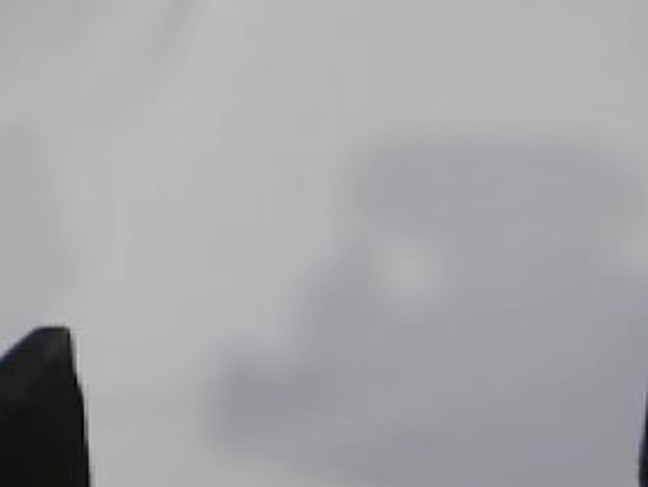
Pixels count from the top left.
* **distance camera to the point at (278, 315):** 37.8 cm.
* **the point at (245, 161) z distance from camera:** 40.7 cm.
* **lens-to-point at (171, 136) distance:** 40.9 cm.
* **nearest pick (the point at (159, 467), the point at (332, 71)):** The point at (159, 467).
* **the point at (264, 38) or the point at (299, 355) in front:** The point at (299, 355).
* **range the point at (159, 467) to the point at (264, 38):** 17.1 cm.
